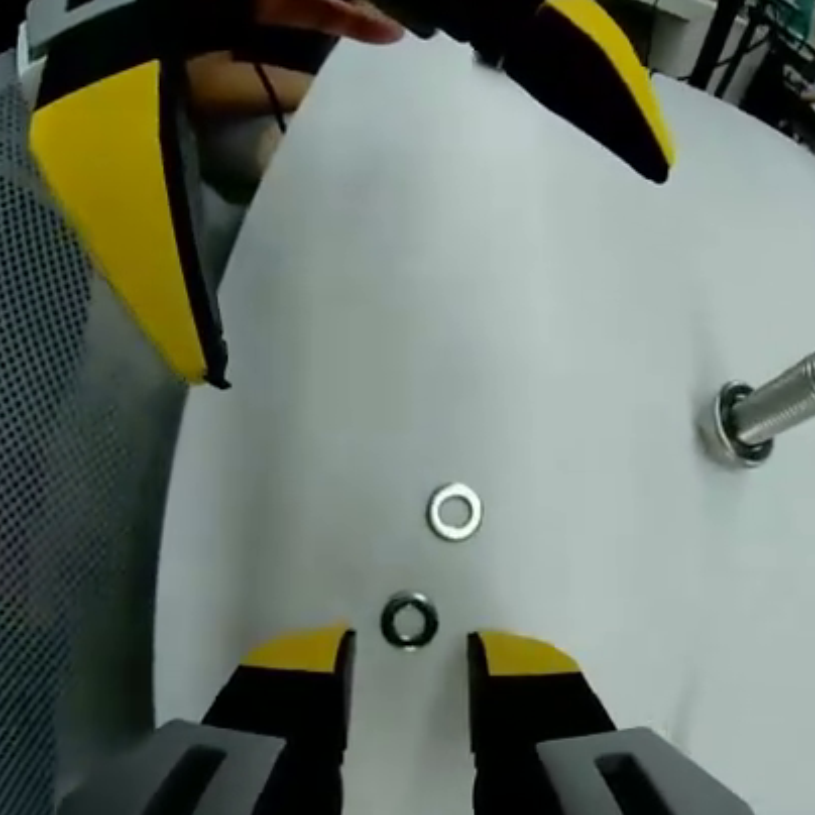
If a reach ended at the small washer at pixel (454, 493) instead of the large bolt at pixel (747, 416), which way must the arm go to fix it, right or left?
Right.
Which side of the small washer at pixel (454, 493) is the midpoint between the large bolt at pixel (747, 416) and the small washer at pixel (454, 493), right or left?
Right.
